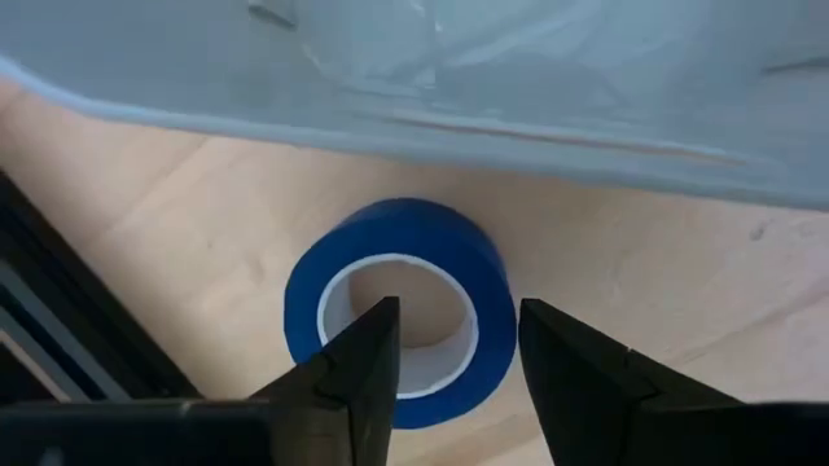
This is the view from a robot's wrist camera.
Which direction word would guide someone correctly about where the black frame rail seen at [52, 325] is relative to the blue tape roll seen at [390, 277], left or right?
Left.
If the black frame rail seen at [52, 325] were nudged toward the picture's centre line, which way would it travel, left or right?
Right.
